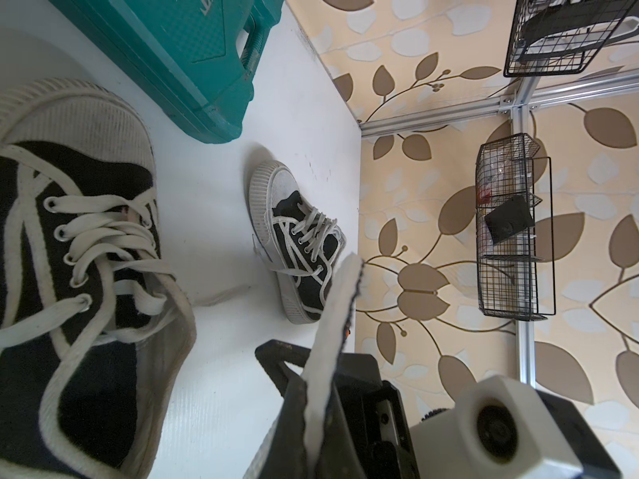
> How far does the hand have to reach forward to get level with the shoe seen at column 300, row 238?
25.6cm
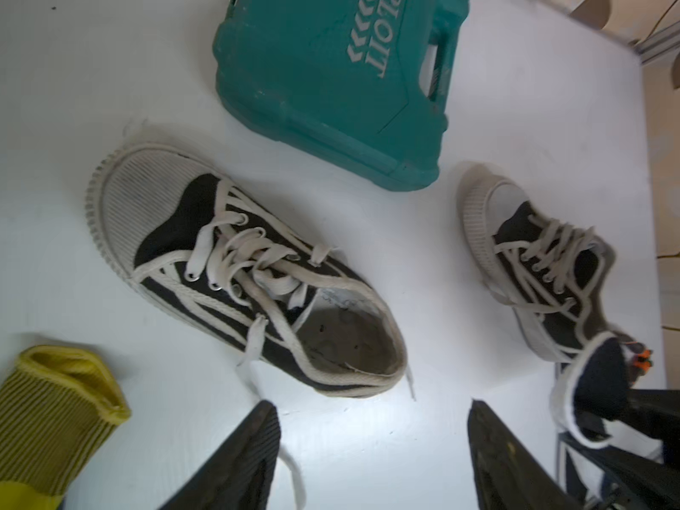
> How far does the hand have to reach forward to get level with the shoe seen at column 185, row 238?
10.3cm
